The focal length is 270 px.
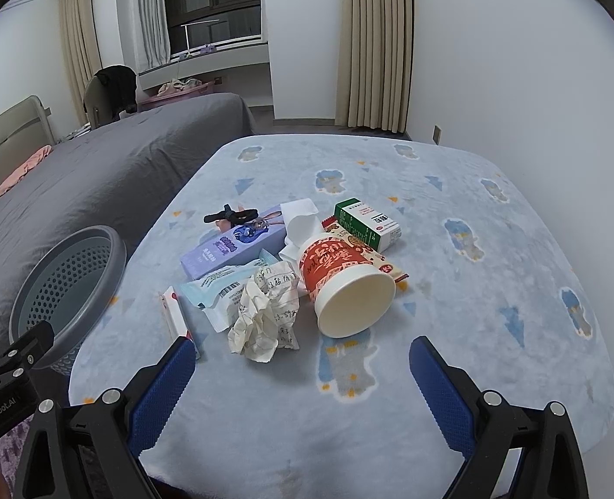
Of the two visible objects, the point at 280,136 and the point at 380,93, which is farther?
the point at 380,93

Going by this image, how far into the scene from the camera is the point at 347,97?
1.738 m

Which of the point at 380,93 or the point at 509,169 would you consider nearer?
the point at 509,169

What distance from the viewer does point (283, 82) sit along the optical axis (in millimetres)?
1820

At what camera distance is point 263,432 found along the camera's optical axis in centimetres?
16.9

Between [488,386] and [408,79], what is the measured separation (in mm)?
1994

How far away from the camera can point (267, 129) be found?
6.502ft

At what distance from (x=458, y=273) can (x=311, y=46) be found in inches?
79.85

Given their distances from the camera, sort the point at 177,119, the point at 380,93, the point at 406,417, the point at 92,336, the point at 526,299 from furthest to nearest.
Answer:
the point at 380,93
the point at 177,119
the point at 526,299
the point at 92,336
the point at 406,417

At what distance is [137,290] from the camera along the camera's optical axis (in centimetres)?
27.5

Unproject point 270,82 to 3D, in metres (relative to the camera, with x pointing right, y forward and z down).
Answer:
(-0.342, 2.215, -1.626)

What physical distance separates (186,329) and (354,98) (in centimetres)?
197.4

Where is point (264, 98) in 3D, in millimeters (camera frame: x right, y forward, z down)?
(-410, 2349, -1525)

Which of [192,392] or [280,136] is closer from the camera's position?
[192,392]

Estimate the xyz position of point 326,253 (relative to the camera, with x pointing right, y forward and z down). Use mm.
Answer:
(17, 230, 3)

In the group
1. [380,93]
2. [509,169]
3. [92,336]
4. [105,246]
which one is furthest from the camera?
[380,93]

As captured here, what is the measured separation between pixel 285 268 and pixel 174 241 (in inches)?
7.94

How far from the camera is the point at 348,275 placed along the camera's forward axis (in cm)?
20.1

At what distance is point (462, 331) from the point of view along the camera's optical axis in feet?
0.744

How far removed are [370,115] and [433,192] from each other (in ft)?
5.465

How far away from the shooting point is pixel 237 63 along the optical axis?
1.859 m

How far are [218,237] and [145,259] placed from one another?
0.123 m

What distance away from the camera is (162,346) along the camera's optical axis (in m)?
0.223
